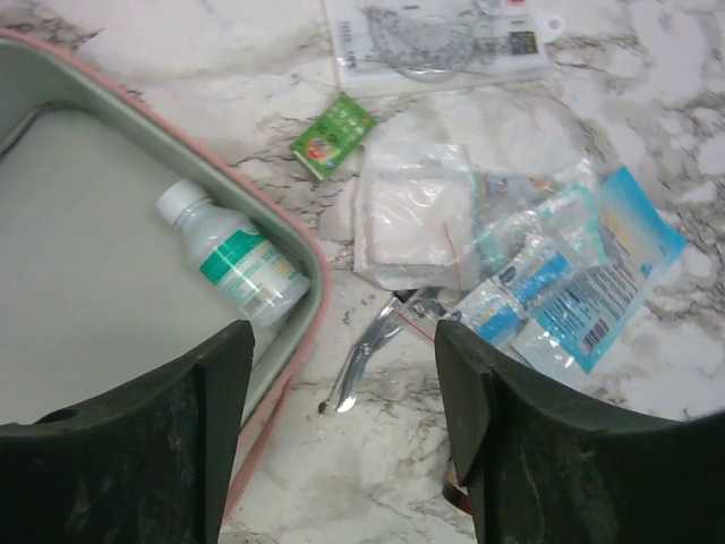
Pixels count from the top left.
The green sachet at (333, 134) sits 30.5cm from the camera.
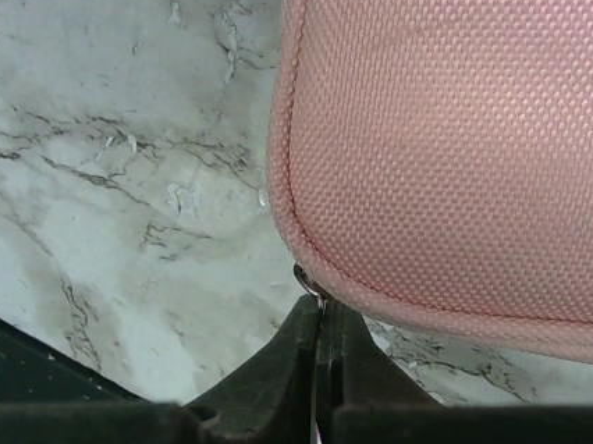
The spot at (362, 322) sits 11.9cm from the camera.
